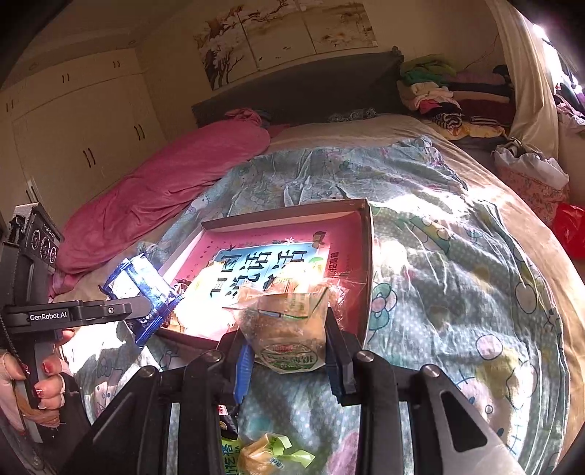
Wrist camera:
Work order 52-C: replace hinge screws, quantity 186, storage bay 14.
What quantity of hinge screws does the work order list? 186 screws
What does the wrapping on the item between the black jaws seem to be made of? Clear plastic
please estimate depth for the spot at x=378, y=231
[millimeters] A rough figure will do. Leave out the unit. 283
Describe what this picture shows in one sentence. A gripper's black jaws reach over a bed where a clear-wrapped item, a shallow box and some snack packets lie, while a hand at the left holds another gripping device near a blue packet.
